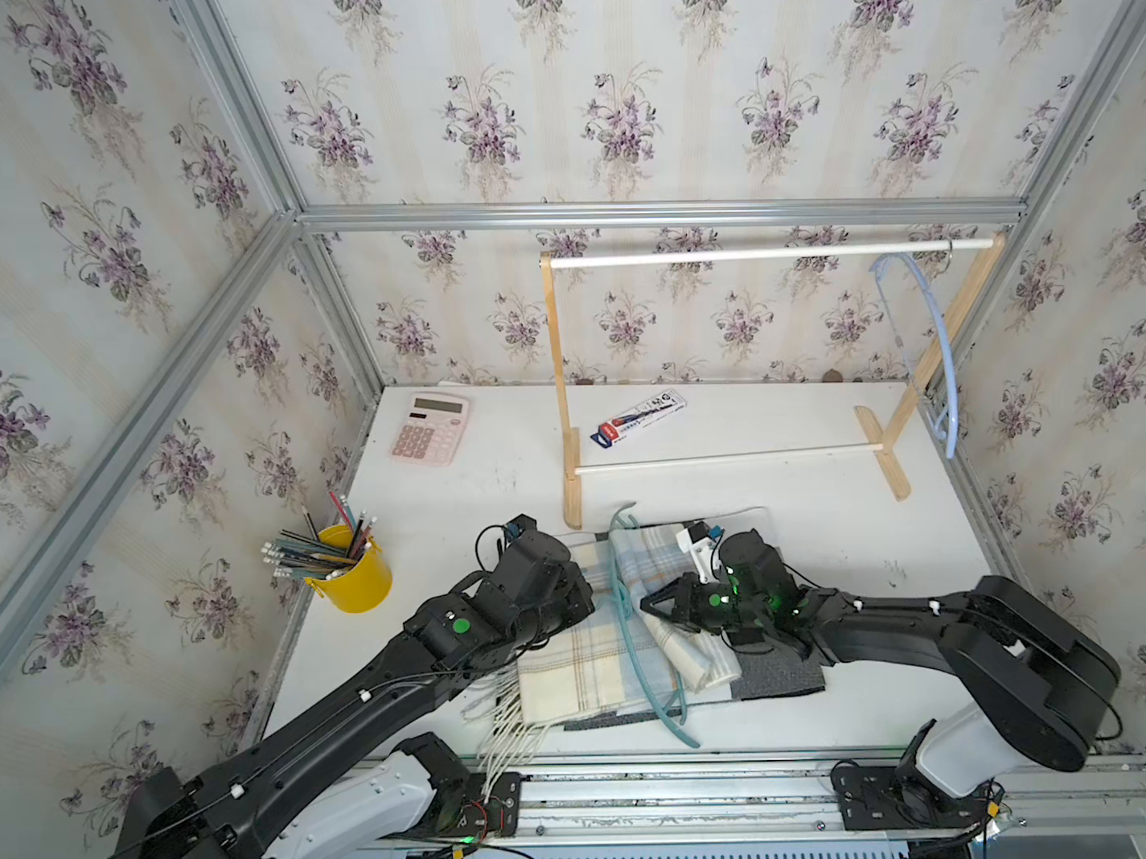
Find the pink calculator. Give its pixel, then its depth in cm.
(429, 429), 113.1 cm
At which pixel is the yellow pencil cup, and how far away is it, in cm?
(367, 588), 88.6 cm
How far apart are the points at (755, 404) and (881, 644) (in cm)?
68.7
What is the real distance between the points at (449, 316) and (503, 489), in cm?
36.3
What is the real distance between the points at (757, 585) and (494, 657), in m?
0.311
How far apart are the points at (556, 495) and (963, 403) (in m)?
0.834
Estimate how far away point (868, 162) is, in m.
0.938
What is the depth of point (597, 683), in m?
0.823
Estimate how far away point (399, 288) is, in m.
1.103
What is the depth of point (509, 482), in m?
1.080
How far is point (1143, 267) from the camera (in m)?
0.794
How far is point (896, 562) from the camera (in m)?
0.977
